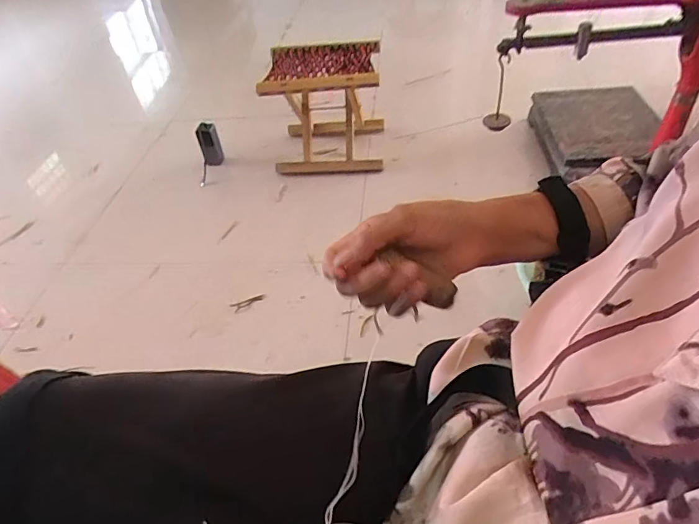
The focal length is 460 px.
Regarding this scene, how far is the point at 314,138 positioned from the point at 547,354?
1368mm

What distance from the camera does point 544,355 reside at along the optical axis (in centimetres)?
26.2

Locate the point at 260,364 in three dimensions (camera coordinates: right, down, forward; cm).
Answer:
(-17.8, 20.4, 91.9)

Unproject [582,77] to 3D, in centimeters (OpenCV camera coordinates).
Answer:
(76.3, -60.2, 150.4)

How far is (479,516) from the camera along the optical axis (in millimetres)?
236

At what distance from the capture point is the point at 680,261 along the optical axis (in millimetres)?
229

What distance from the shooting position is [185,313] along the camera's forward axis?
1040 mm

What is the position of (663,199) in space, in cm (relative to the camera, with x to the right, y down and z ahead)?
(18.2, -3.6, 26.6)

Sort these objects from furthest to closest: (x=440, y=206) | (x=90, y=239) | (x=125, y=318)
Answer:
(x=90, y=239)
(x=125, y=318)
(x=440, y=206)

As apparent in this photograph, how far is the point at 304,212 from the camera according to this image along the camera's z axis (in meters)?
1.382

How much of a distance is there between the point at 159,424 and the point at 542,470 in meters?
0.224

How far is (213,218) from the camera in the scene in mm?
1311

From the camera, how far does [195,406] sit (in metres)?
0.300

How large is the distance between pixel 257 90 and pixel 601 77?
1.108 metres

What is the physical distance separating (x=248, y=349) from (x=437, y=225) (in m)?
0.694

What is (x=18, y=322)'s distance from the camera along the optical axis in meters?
1.090

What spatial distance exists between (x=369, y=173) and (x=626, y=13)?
73.6 centimetres

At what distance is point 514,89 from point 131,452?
1510mm

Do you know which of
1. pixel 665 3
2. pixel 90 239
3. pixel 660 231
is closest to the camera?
pixel 660 231

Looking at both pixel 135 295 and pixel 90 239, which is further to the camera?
pixel 90 239

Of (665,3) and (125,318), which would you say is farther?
(125,318)

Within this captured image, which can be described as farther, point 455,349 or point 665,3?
point 665,3

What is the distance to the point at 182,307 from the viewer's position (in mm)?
1051
